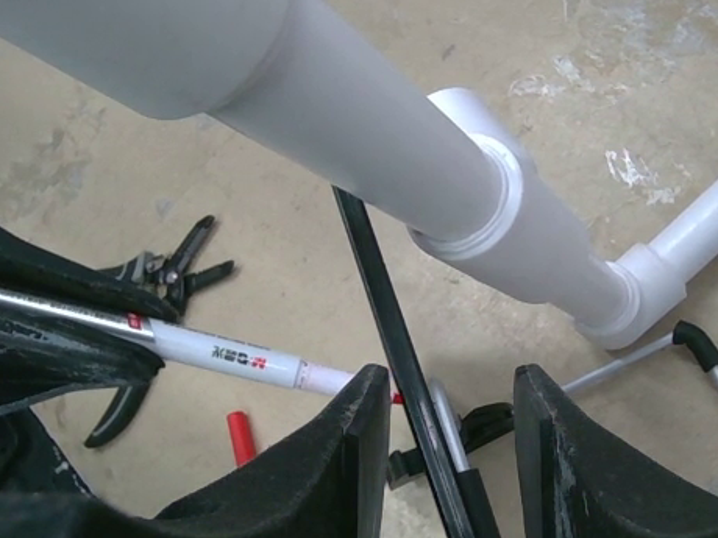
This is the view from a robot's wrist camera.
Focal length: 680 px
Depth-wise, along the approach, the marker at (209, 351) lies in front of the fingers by 3.8cm.
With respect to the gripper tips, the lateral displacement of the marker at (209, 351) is 6.8cm to the left.
